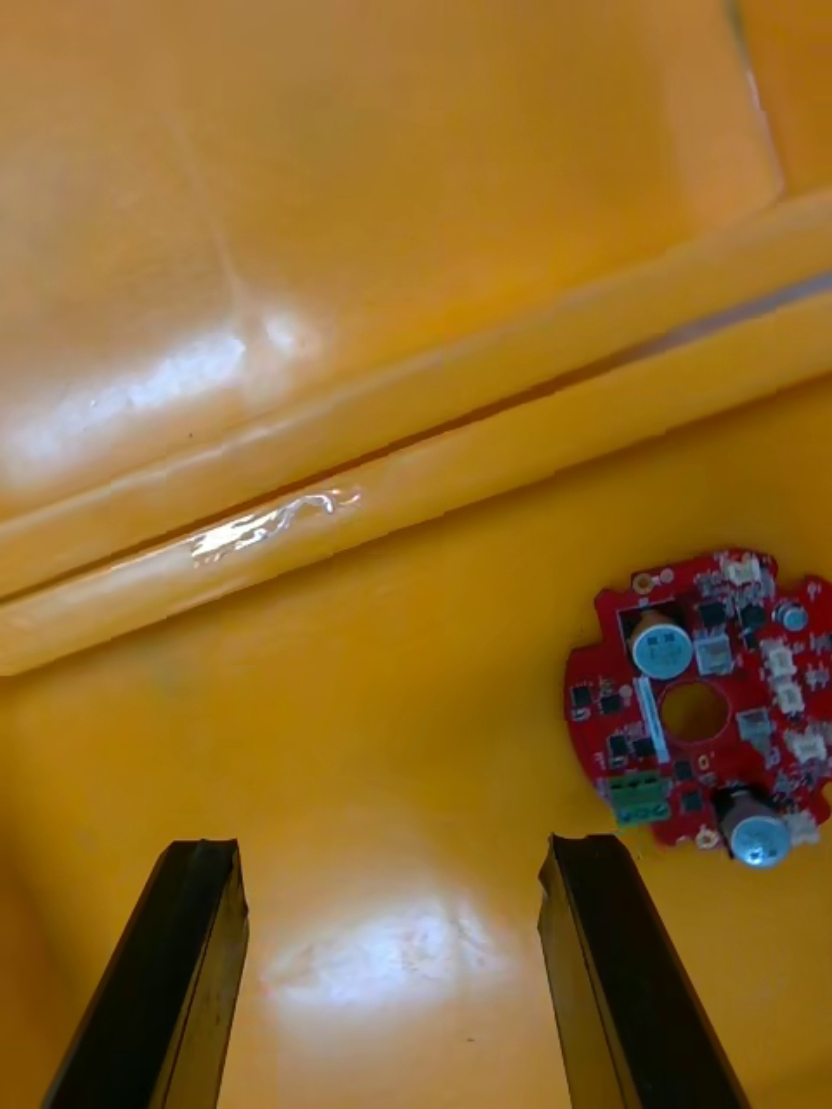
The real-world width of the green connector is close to 0.016m.
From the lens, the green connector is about 0.199m away.
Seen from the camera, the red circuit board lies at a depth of 0.198m.
